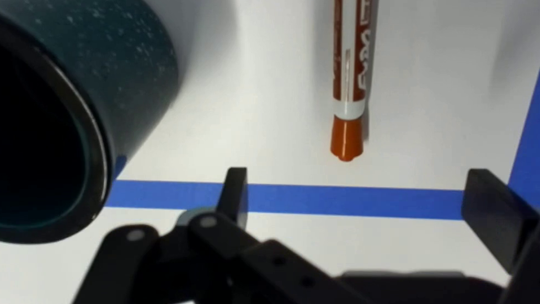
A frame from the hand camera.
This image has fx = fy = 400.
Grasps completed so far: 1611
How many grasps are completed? 1611 grasps have been completed so far.
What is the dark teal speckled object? It is a cup.
What's the range from the camera to the marker at (348,36), in cm? ~19.3 centimeters
What distance is the spot at (378,202) from the camera at, in cm? ~25.4 centimeters
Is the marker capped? Yes, the marker has its cap on.
Does the spot at (345,235) appear deeper in the image than the cup at (126,41)? Write 1 for yes and 0 for no. 1
Pick the nearer of the spot at (452,247) and the spot at (352,41). The spot at (352,41)
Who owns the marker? I can't tell from the photo who owns the marker.
